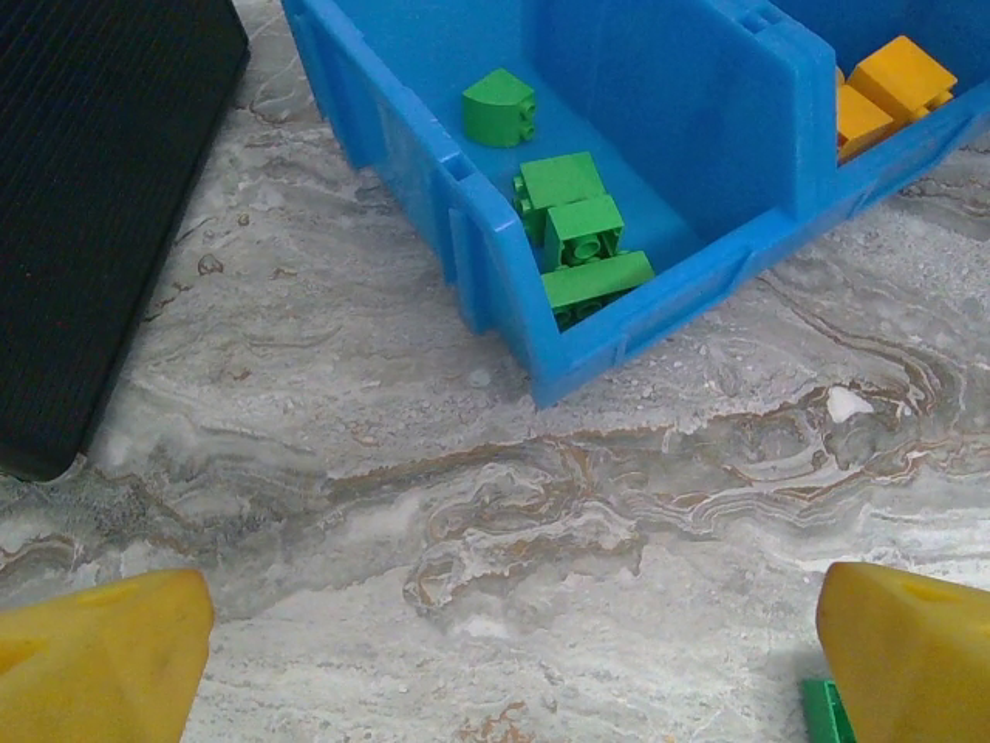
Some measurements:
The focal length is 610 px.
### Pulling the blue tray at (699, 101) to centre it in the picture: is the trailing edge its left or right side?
right

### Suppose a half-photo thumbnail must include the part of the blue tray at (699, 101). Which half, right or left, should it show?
right

